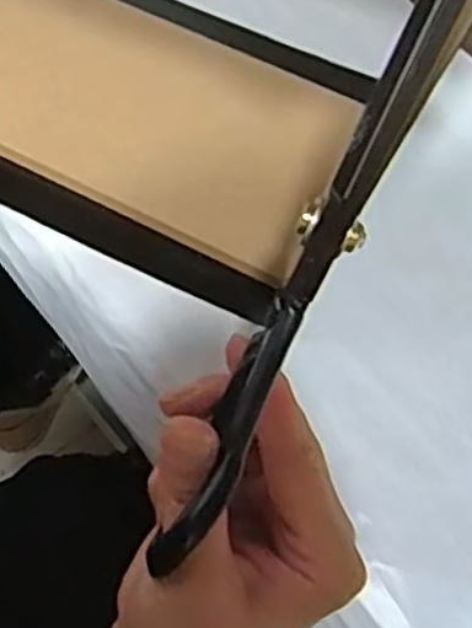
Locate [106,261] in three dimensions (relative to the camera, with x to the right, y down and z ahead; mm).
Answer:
(-70, -29, 423)

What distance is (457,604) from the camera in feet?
1.263

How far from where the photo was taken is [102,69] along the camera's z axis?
454 mm

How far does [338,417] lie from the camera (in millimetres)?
410

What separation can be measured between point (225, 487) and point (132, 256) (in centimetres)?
19.4

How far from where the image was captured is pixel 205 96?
456mm

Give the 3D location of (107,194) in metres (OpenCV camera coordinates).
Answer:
(-0.070, -0.065, 0.428)

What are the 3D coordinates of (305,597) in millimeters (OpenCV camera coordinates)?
(21, 93, 284)

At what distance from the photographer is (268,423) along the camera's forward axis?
0.940ft

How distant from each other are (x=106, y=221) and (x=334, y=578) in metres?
0.219

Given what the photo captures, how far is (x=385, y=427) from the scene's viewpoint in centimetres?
41.0

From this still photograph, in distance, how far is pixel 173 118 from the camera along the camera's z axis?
44.8 cm

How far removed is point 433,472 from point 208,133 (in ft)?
0.683

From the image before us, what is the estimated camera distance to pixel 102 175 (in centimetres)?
43.1

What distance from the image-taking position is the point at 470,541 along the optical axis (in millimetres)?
395

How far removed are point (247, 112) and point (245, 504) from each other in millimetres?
232

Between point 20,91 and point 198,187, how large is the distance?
117 mm
